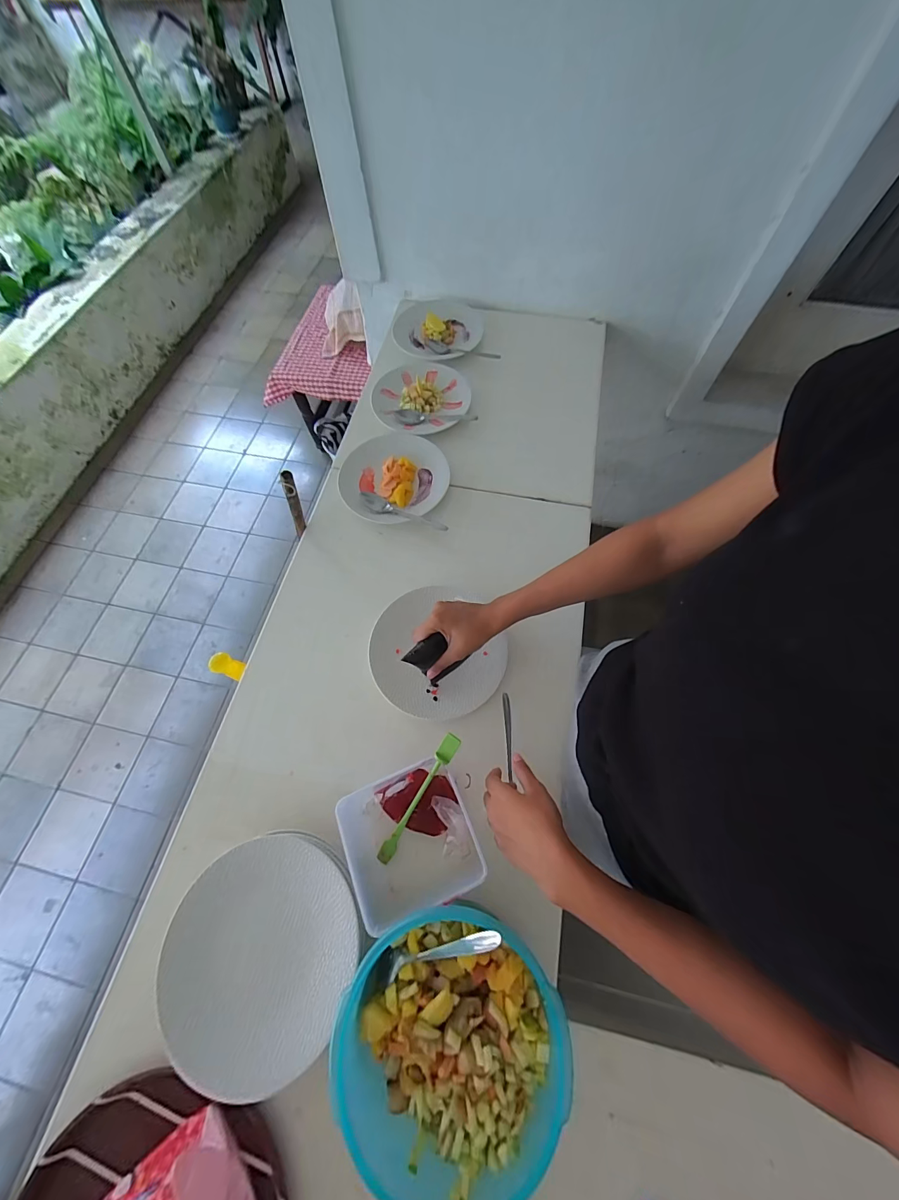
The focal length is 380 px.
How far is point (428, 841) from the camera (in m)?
0.415
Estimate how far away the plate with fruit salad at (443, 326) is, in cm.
91.8
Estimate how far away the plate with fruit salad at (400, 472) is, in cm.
72.1
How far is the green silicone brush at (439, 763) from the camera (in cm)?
46.1
